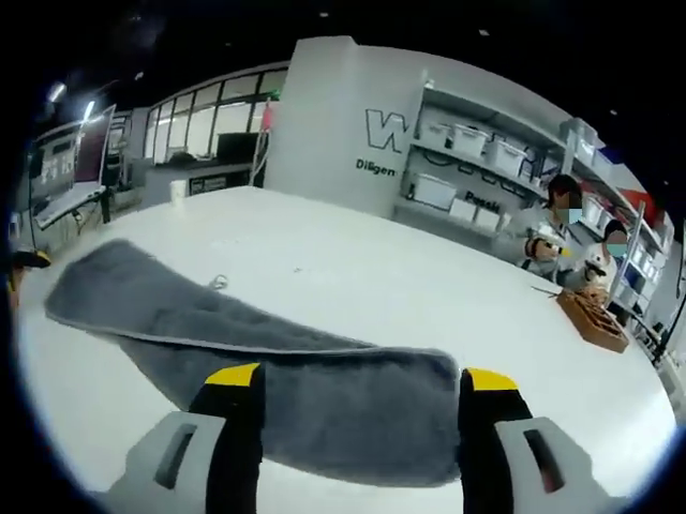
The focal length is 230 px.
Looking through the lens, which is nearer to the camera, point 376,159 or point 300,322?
point 300,322

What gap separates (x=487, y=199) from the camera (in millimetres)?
2152

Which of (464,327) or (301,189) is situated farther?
(301,189)

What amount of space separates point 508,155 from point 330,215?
1713 mm

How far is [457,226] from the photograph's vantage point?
7.519 ft

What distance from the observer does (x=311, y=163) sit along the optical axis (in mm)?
2511

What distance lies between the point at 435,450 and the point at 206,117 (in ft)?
17.635

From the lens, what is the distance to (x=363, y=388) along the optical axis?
21.4 cm

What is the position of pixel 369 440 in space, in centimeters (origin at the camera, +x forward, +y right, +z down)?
(16.0, 1.4, 15.7)

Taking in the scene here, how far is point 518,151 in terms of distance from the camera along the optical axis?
1376 millimetres

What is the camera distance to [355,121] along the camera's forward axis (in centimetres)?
222.3

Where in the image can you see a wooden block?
(595,318)

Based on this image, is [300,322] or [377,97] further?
[377,97]

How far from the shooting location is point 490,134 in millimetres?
1845

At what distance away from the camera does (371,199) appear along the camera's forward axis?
253.8 centimetres

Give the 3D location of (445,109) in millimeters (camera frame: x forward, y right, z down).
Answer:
(1877, 995, -1699)

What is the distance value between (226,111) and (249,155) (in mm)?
1485

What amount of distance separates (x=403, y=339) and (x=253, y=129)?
4.069m

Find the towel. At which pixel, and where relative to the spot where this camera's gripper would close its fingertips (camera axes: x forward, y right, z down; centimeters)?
(322,401), offset (6.3, -4.1, 7.4)
